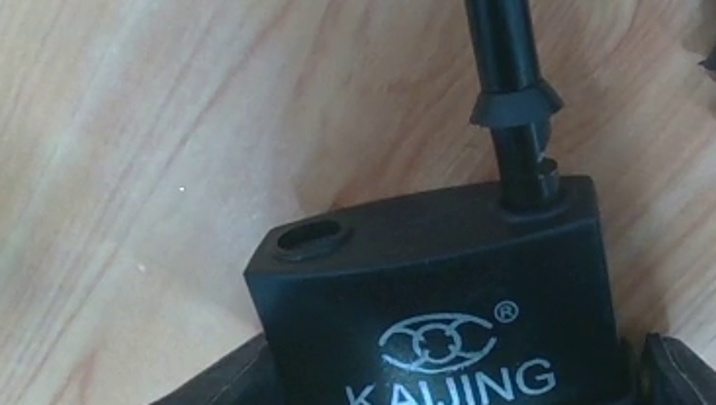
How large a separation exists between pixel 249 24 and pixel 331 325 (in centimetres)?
4.6

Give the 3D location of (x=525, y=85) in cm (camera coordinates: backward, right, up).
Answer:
(-11.4, 2.3, 1.6)

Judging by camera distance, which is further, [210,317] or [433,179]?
[210,317]

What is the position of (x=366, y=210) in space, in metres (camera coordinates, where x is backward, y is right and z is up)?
(-0.137, 0.002, -0.001)

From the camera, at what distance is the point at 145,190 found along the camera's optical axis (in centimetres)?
14.7

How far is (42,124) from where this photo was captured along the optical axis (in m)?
0.14

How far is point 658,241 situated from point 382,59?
0.05m

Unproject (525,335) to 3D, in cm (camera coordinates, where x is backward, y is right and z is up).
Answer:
(-11.9, 2.4, -1.9)

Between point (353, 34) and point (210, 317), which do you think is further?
point (210, 317)

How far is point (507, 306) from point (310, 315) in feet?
0.09

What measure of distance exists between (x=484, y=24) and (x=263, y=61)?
0.121 feet

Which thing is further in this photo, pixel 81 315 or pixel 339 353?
pixel 81 315

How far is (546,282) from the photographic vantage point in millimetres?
116

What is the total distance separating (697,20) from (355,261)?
60 mm

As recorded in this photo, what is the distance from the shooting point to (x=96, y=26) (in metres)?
0.14

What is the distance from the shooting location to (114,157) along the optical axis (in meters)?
0.14

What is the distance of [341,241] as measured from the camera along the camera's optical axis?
12.8 cm

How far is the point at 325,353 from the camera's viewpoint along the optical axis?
125 mm

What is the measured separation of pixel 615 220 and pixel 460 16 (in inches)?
1.62

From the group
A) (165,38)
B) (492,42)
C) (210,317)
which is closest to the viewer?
(492,42)

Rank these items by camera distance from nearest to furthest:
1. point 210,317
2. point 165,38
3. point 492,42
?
point 492,42, point 165,38, point 210,317

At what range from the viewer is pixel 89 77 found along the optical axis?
5.48 inches

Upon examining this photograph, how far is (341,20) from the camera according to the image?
127 mm
